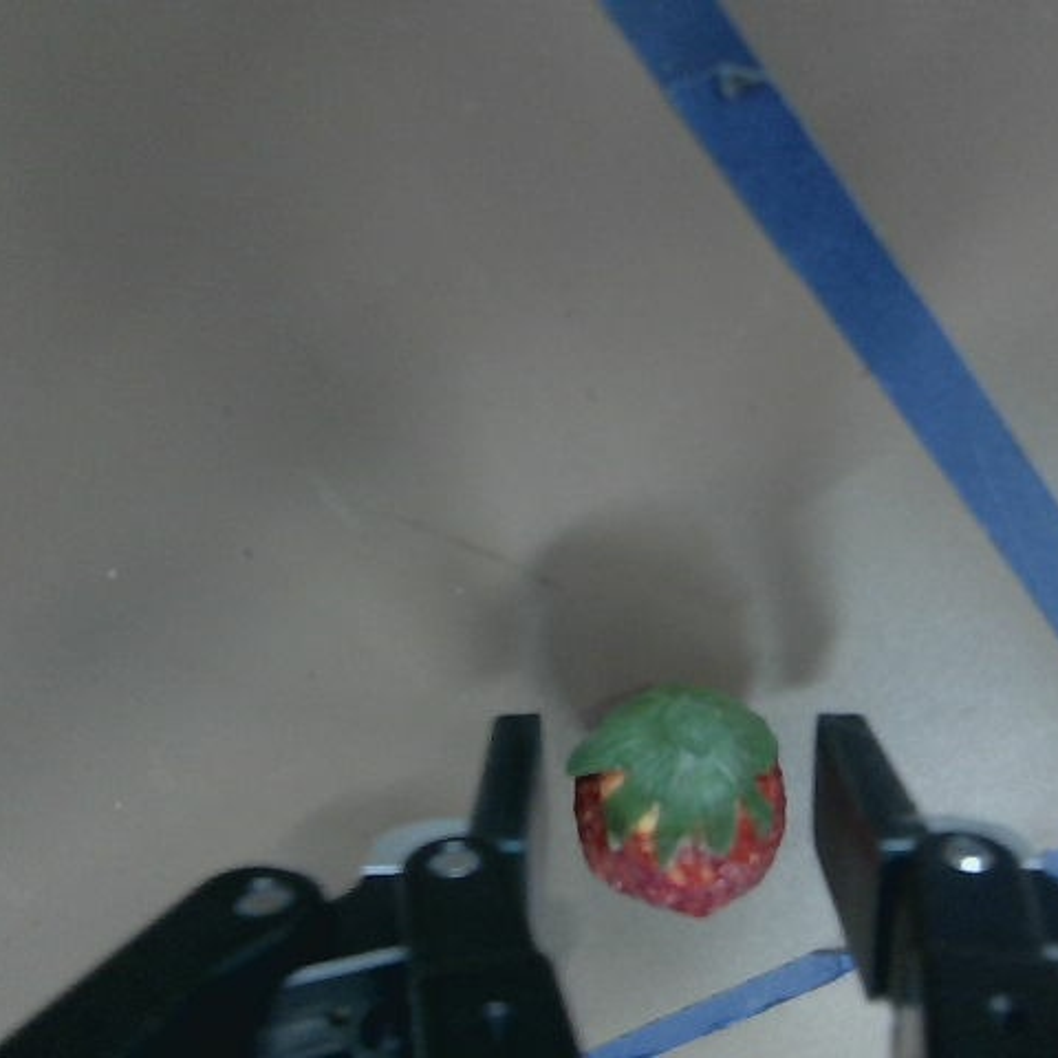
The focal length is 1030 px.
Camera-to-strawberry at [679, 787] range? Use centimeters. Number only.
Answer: 14.0
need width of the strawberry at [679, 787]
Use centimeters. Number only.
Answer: 3.0
